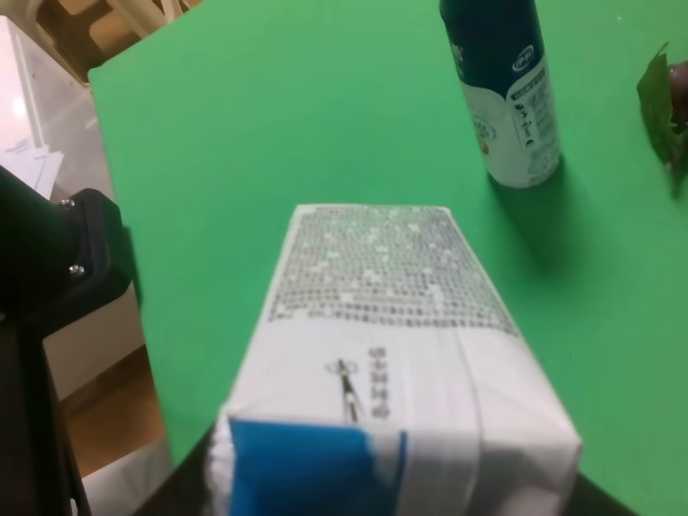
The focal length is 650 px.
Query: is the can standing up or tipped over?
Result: The can is standing upright on the green surface.
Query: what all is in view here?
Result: A white printed box with a blue patch, a dark blue and white can, a dark reddish item with a green leaf, a green tabletop, and some black hardware with screws.
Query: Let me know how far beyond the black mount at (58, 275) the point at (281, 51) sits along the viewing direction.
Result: Approximately 8.4 centimetres
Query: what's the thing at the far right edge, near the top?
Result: dark reddish item with a green leaf
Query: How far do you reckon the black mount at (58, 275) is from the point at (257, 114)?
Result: Approximately 20.7 centimetres
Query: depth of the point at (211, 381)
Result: Approximately 44.1 centimetres
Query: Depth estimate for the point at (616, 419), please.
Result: Approximately 11.2 centimetres
